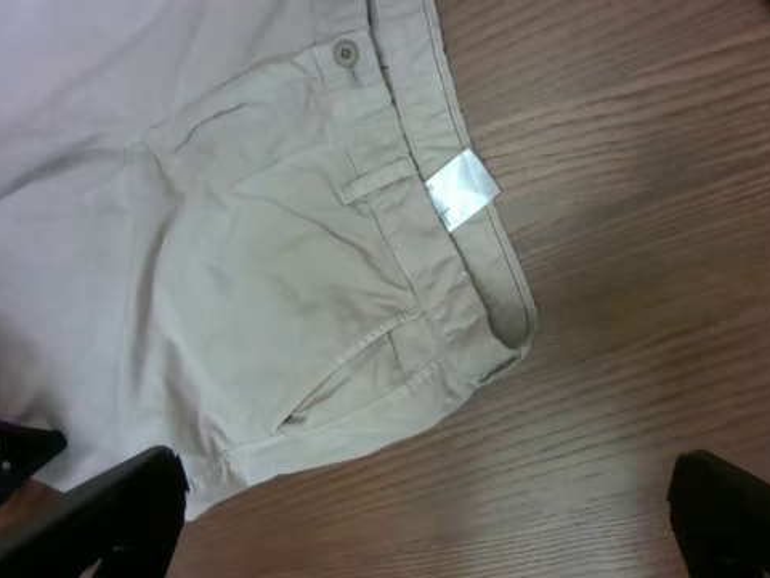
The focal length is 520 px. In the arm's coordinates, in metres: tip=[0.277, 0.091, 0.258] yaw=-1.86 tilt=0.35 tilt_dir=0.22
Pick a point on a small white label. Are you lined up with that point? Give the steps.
Small white label: at (461, 185)
Where the gripper would land: (498, 291)
Gap right in the image ~ -0.027 m
Gap up in the image ~ 0.072 m
Image right, in the arm's axes = (cos(yaw), sin(yaw)) = (cos(-1.86), sin(-1.86)) = (-0.285, -0.958)
Image up, in the arm's axes = (-sin(yaw), cos(yaw)) = (0.958, -0.285)
Move = gap right * image right + gap up * image up = -0.027 * (-0.285, -0.958) + 0.072 * (0.958, -0.285) = (0.077, 0.005) m
Target = tip + move = (0.277, 0.091) + (0.077, 0.005) = (0.354, 0.096) m
Distance to move = sqrt(0.077**2 + 0.005**2) = 0.077 m
Lined up (within 0.02 m)? 0.077 >= 0.02, so no
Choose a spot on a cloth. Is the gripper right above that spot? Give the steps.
Cloth: at (204, 291)
Where the gripper would land: (498, 291)
Gap right in the image ~ -0.226 m
Gap up in the image ~ -0.007 m
Image right, in the arm's axes = (cos(yaw), sin(yaw)) = (cos(-1.86), sin(-1.86)) = (-0.285, -0.958)
Image up, in the arm's axes = (-sin(yaw), cos(yaw)) = (0.958, -0.285)
Move = gap right * image right + gap up * image up = -0.226 * (-0.285, -0.958) + (-0.007) * (0.958, -0.285) = (0.058, 0.219) m
Target = tip + move = (0.277, 0.091) + (0.058, 0.219) = (0.335, 0.310) m
Distance to move = sqrt(0.058**2 + 0.219**2) = 0.227 m
Lined up (within 0.02 m)? 0.227 >= 0.02, so no
